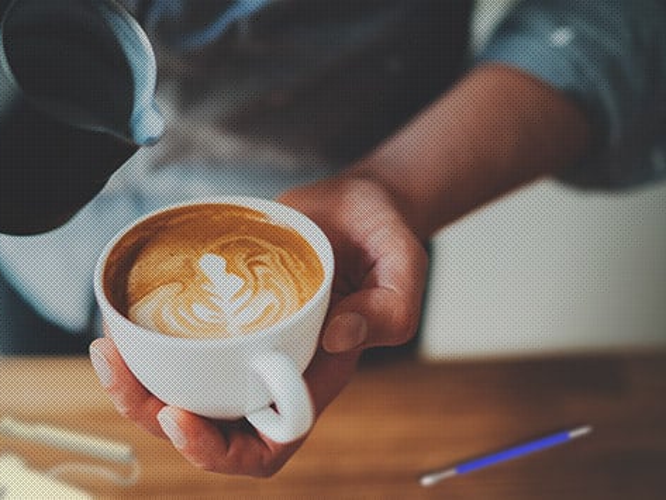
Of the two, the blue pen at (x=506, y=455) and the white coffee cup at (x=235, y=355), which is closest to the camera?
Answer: The white coffee cup.
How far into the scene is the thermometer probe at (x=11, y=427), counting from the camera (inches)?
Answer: Roughly 29.7 inches from the viewpoint.
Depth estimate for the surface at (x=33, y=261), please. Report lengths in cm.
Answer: Around 83.8 centimeters.
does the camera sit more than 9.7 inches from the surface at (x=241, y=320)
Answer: yes
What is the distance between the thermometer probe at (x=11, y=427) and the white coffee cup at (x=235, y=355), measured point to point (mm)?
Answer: Roughly 272 millimeters in a straight line.
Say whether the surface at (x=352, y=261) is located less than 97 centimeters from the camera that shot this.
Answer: yes
